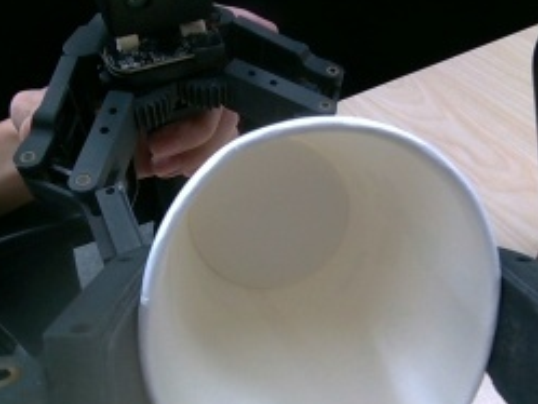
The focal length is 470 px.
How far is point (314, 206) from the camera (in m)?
0.136
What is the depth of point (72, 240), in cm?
38.3
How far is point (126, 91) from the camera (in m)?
0.183
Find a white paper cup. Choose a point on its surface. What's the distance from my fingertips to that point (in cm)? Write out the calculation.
Where the fingertips would meet: pixel (314, 273), depth ≈ 11.2 cm
White paper cup: pixel (318, 310), depth ≈ 13.7 cm
Forward = object depth - fingertip depth = 13.7 - 11.2 = 2.5 cm
Right of the fingertips ≈ 0.3 cm
Down from the fingertips ≈ 1.2 cm
Distance = √(forward² + right² + down²) = √(2.5² + 0.3² + 1.2²) = 2.8 cm
